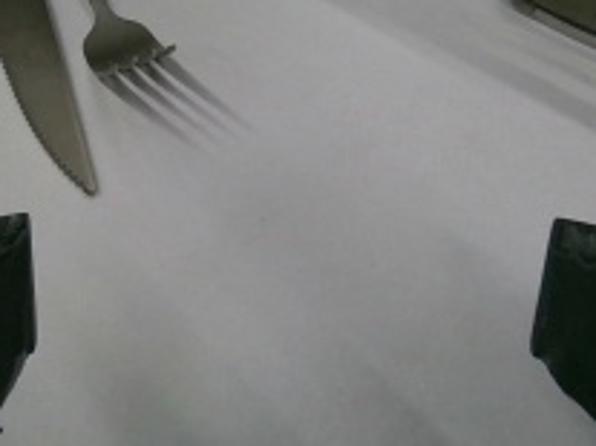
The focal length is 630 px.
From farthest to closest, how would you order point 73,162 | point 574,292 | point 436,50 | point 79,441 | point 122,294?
1. point 436,50
2. point 73,162
3. point 122,294
4. point 79,441
5. point 574,292

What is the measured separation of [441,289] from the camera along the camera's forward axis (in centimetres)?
14.6

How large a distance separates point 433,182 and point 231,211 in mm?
52

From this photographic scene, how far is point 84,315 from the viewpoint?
140 mm

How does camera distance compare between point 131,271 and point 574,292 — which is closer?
point 574,292

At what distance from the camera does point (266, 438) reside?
125 millimetres

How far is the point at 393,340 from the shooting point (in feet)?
0.453

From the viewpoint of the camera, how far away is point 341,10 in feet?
0.683

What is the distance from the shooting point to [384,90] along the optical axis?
7.28 inches

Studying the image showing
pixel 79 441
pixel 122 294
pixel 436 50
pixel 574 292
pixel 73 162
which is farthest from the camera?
pixel 436 50

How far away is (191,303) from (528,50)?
128 millimetres

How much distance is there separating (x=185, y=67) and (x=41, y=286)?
0.084 meters

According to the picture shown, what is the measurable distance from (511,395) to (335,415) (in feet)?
0.115

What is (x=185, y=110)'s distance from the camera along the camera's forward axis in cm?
18.0

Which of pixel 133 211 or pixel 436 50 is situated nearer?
pixel 133 211

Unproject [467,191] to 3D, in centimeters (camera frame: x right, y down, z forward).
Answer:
(4.2, -0.8, 16.3)

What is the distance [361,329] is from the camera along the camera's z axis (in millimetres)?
140

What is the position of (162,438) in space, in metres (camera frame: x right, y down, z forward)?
(-0.027, 0.043, 0.124)

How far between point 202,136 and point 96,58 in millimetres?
49

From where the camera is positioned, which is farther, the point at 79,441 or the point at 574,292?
the point at 79,441

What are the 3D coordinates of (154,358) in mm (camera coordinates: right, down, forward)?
(-32, 29, 135)

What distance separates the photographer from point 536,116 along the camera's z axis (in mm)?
178
